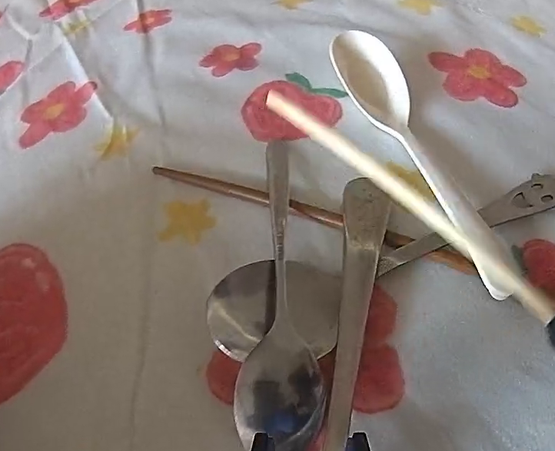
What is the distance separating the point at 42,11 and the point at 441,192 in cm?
38.5

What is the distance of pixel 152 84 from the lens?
0.259 metres

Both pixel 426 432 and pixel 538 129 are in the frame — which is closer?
pixel 426 432

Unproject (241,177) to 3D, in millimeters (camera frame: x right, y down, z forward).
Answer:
(-16, -21, 207)

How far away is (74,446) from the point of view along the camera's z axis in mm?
146

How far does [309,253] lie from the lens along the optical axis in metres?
0.180

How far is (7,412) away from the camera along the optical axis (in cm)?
15.6

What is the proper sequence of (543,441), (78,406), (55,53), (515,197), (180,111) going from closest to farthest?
(543,441), (78,406), (515,197), (180,111), (55,53)

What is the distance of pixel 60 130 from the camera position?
25.0 centimetres

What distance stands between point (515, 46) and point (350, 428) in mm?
249

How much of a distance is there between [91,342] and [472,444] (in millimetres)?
144

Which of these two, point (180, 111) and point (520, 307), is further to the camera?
point (180, 111)

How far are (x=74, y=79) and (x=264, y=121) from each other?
0.143 metres

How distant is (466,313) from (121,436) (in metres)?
0.131

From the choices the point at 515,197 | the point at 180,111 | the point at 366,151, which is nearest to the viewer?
the point at 515,197

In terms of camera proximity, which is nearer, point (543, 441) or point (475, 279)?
point (543, 441)

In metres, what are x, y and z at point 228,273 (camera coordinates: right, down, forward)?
(-0.018, 0.017, 0.169)

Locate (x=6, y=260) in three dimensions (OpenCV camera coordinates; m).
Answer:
(-0.130, 0.010, 0.201)

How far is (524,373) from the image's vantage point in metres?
0.143

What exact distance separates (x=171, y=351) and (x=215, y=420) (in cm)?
3.1

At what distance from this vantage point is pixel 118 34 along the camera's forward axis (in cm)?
30.5

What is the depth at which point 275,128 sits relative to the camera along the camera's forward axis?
0.224 meters

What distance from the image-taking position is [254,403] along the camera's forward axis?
13.8 centimetres
